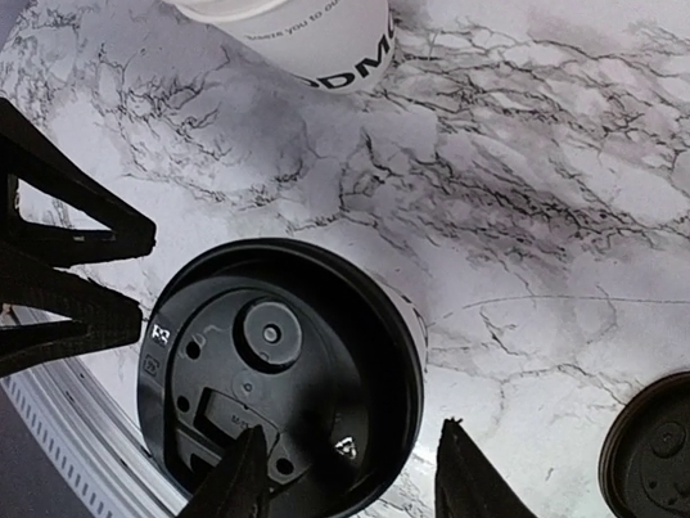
If the robot collected items in top-down order as shown in the photo, which of the black lid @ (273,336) or the lidless white cup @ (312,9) would be collected later?
(A) the black lid (B) the lidless white cup
A
Trimming the picture strip by strip from its top, does the lidless white cup survive longer than the black lid?
(A) yes (B) no
B
